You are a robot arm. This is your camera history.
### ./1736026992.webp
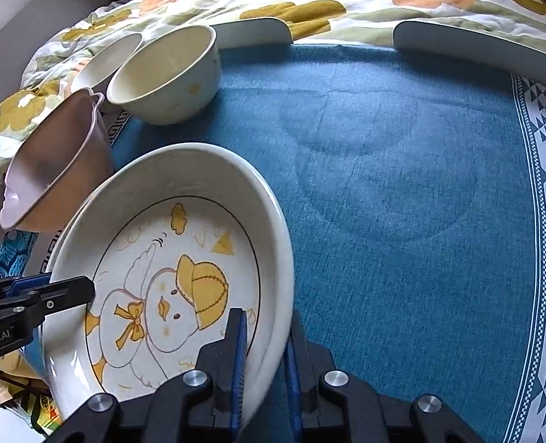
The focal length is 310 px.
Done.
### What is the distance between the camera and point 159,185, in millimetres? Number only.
172

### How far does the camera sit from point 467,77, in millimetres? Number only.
207

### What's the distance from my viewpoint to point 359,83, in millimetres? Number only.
233

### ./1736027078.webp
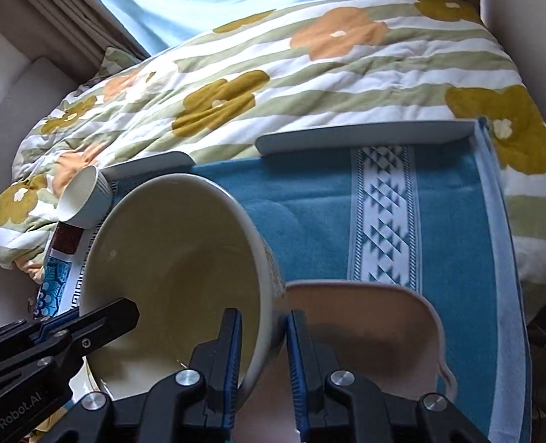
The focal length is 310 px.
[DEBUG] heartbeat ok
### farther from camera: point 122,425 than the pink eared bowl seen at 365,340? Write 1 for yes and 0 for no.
0

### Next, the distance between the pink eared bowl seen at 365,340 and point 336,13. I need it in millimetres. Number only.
937

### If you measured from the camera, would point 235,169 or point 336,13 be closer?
point 235,169

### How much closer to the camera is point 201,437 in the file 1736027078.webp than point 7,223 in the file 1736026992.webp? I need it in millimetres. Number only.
146

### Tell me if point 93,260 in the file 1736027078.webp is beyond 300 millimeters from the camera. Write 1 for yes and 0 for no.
0

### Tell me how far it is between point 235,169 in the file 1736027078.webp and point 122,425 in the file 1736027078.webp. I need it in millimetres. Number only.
351

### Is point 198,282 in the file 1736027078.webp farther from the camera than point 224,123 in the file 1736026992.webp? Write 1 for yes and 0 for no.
0

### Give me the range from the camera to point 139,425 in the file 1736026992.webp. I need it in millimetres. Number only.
60

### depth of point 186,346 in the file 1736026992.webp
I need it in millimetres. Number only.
135

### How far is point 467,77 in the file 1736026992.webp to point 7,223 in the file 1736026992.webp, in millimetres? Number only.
433

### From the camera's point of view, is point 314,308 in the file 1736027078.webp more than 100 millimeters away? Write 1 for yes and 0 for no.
1

